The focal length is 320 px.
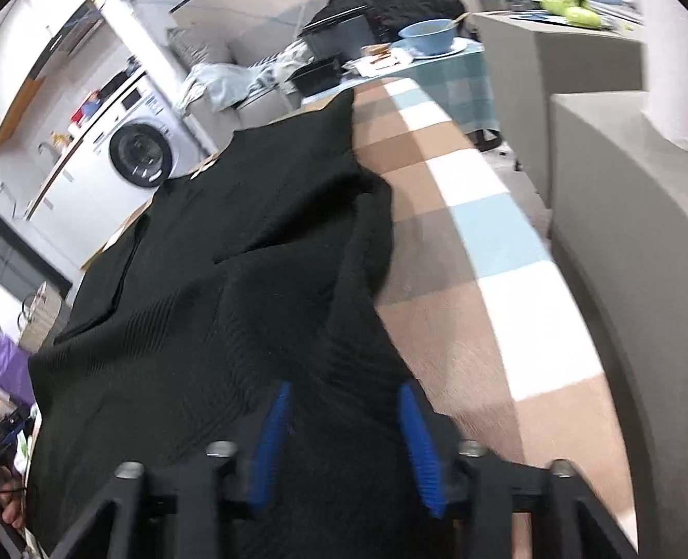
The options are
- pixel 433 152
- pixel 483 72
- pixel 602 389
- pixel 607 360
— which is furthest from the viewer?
pixel 483 72

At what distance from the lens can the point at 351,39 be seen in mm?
915

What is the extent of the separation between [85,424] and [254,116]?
1.658 meters

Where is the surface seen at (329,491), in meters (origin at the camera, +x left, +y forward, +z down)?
(0.006, 0.117, 0.093)

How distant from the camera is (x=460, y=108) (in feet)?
2.983

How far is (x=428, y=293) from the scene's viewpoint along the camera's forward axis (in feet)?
0.622

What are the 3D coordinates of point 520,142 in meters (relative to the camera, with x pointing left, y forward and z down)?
(-0.443, 0.661, -0.358)

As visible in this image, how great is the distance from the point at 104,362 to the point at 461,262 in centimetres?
37.5

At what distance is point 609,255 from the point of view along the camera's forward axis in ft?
0.514

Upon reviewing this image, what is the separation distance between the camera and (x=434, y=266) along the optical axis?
0.199 meters

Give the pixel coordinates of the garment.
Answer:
[226, 291]

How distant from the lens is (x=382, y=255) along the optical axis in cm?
21.0

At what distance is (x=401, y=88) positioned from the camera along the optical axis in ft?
1.396

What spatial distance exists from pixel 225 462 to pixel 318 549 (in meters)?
0.078

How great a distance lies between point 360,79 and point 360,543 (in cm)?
106.4

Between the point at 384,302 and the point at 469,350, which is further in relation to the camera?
the point at 384,302

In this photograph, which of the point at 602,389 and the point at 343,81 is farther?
the point at 343,81

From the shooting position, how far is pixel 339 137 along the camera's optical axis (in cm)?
32.7

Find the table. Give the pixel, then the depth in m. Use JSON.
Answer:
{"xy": [485, 286], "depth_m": 0.175}
